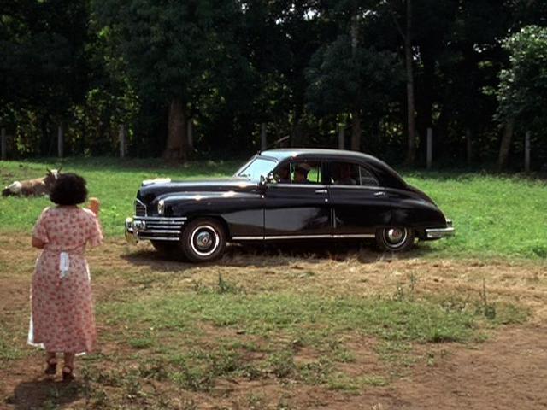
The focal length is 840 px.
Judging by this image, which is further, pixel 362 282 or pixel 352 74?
pixel 352 74

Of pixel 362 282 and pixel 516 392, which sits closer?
pixel 516 392

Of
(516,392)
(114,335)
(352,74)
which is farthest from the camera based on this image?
(352,74)

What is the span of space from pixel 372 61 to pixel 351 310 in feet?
66.5

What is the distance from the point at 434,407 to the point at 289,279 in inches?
176

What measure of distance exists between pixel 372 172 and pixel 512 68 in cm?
1383

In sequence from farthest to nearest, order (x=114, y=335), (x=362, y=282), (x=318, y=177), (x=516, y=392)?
(x=318, y=177), (x=362, y=282), (x=114, y=335), (x=516, y=392)

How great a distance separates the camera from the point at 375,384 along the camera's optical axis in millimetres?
5761

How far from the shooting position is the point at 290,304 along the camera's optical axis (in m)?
8.17

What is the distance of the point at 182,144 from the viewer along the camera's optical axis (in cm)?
2980

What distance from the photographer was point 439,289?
9.06m

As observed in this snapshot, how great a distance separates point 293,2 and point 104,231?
2065cm

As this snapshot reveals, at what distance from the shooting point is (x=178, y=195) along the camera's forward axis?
10852mm

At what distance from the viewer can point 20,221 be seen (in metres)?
13.9

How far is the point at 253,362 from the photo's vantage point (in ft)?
20.5

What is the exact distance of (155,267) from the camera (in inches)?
408

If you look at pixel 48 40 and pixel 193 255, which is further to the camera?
pixel 48 40

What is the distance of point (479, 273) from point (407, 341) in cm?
360

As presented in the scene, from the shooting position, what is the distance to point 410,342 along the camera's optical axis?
689cm

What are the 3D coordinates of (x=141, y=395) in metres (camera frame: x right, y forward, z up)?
(-0.86, 5.44, -1.24)

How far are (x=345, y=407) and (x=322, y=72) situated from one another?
23.4 m

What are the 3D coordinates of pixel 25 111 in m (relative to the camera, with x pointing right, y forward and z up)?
(-10.58, 35.69, 3.99)

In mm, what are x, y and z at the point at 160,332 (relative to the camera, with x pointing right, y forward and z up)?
(-955, 7059, -1077)
